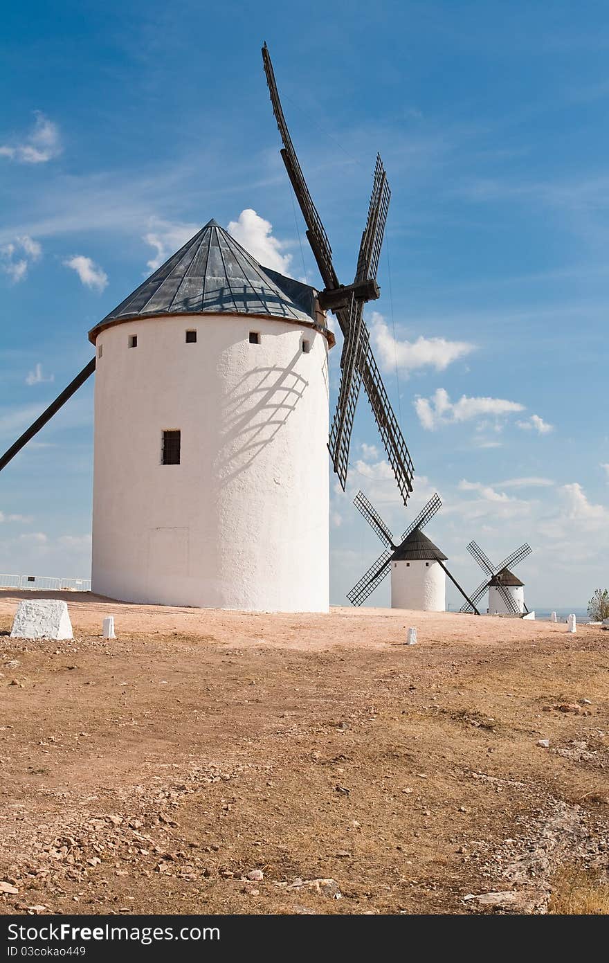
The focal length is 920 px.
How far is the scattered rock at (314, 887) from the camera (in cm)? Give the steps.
Edge pixels: (287, 887), (342, 897)
True span ≈ 37.7 cm
Span in pixels = √((342 - 287)² + (897 - 887)²) = 56 px
Distance from the camera = focal length · true span / span in pixels = 920 · 37.7 / 56 = 619.4 cm
